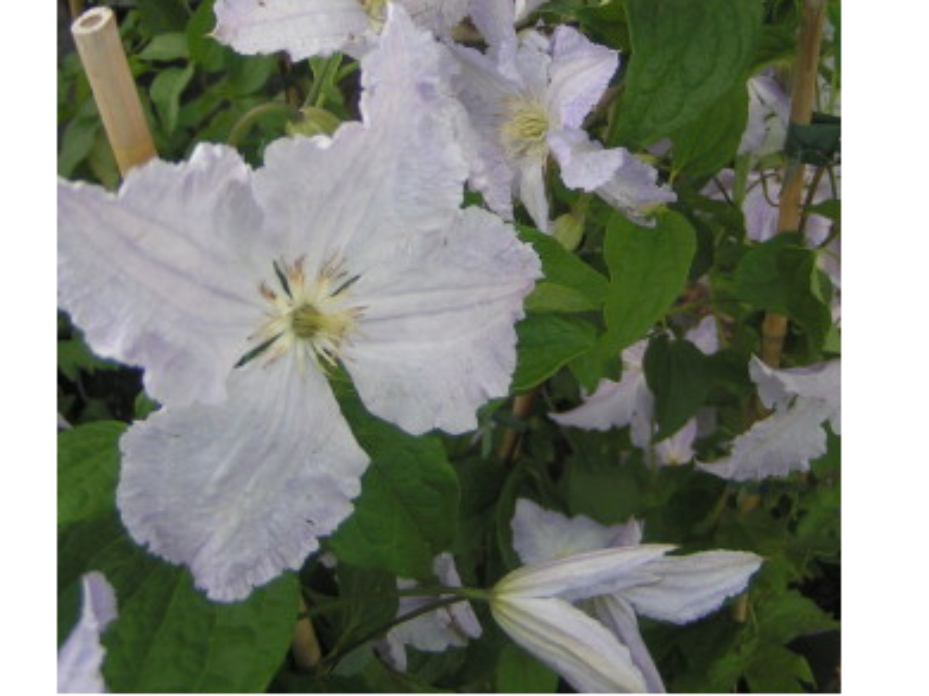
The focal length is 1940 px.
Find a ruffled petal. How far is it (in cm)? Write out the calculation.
Position in the image: (167, 269)
Edges: (158, 160), (177, 402)
Size in the image = sqrt((177 - 158)**2 + (402 - 160)**2) = 243 px
Actual size ~ 6.3 cm
Distance = focal length * actual size / size in the image = 1940 * 6.3 / 243 = 50.3 cm
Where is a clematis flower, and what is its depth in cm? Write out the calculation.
Position in the image: (293, 317)
Edges: (131, 535), (445, 98)
Size in the image = sqrt((445 - 131)**2 + (535 - 98)**2) = 538 px
Actual size ~ 14.5 cm
Distance = focal length * actual size / size in the image = 1940 * 14.5 / 538 = 52.3 cm
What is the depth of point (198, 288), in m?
0.51
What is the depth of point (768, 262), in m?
0.73
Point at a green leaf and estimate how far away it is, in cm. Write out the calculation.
Position in the image: (179, 618)
Edges: (60, 564), (279, 666)
Size in the image = sqrt((279 - 60)**2 + (666 - 564)**2) = 242 px
Actual size ~ 6.8 cm
Distance = focal length * actual size / size in the image = 1940 * 6.8 / 242 = 54.5 cm
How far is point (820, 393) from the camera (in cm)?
75.9
